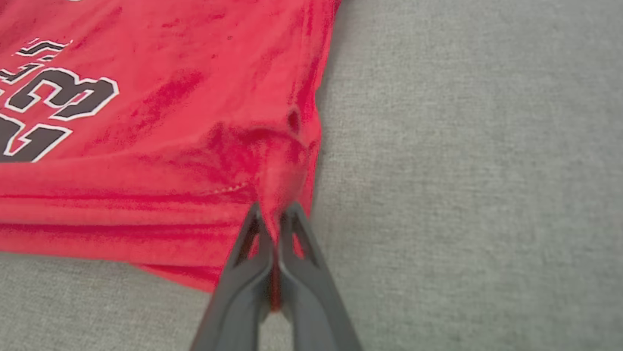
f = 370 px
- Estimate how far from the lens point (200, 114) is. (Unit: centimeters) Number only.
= 17.8
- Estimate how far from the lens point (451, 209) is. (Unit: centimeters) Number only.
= 14.9
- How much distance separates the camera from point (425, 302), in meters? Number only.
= 0.131
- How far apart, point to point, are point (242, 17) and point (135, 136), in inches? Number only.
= 4.4
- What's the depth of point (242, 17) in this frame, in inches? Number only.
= 9.5
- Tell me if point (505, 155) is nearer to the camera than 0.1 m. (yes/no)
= No
